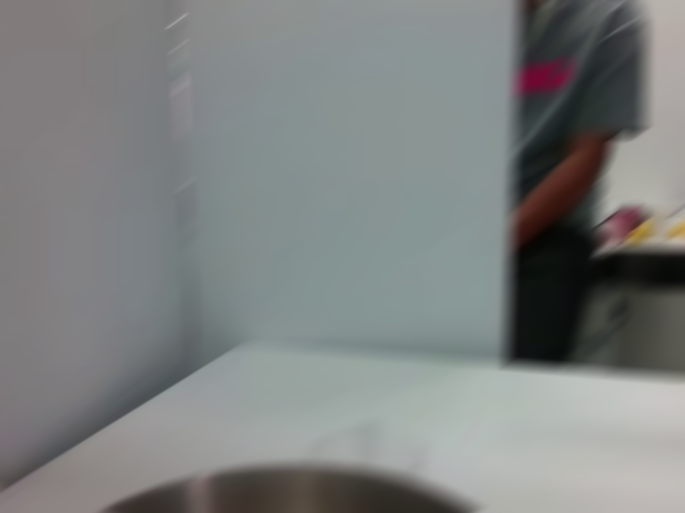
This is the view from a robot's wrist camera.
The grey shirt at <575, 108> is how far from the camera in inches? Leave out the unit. 53.8
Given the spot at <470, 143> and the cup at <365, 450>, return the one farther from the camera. spot at <470, 143>
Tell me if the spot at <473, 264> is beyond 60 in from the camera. nope
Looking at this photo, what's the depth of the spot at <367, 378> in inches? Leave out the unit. 32.4
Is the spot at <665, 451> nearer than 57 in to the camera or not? yep
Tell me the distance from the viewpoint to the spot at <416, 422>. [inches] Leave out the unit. 27.4
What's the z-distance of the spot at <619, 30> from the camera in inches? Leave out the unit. 51.7
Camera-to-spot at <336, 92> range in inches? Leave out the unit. 33.8
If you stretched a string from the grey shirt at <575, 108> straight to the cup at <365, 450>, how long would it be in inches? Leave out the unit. 39.8
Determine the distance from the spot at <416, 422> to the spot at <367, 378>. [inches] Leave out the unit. 5.3
